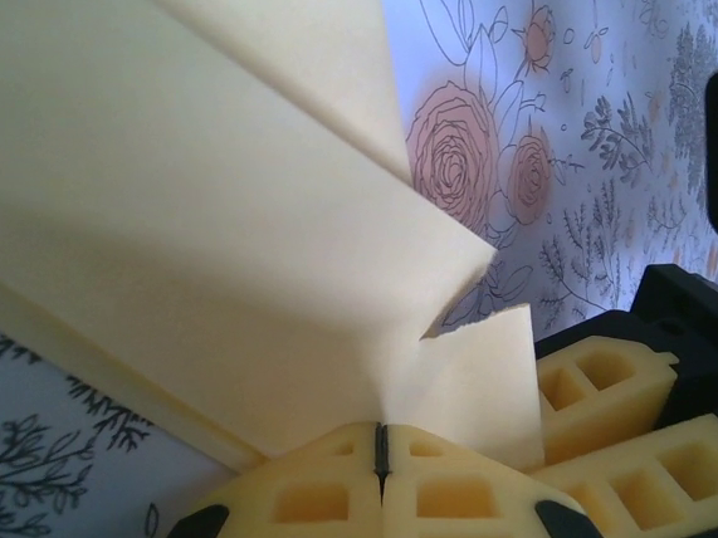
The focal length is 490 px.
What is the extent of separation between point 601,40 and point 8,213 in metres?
0.189

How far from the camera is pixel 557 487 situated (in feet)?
0.305

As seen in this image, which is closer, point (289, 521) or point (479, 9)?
point (289, 521)

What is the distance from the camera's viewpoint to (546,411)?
110 millimetres

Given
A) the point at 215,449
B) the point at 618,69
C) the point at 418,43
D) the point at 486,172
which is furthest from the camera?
the point at 618,69

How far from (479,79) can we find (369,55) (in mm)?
40

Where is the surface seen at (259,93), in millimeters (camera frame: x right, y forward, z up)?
(-14, 68, 24)

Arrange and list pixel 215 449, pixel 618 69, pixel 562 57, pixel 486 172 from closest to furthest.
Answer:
pixel 215 449
pixel 486 172
pixel 562 57
pixel 618 69

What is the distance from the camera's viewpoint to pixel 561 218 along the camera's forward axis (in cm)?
16.5

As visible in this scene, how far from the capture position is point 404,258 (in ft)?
0.302

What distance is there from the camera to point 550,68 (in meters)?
0.144

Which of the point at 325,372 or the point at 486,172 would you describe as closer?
the point at 325,372

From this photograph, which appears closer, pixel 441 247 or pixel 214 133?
pixel 214 133

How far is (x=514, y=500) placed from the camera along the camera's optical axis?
6.3cm

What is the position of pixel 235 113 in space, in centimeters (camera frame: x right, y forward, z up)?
(-1.7, 6.6, 2.1)

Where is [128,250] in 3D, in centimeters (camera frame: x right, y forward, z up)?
(-2.8, 6.1, 0.2)

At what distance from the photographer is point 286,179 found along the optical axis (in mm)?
72

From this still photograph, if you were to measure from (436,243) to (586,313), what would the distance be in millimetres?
129

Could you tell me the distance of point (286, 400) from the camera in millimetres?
80

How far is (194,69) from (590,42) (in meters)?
0.152

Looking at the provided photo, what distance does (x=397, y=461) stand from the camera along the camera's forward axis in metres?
0.074

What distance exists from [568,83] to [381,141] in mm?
96

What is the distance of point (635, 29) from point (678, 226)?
17.3cm
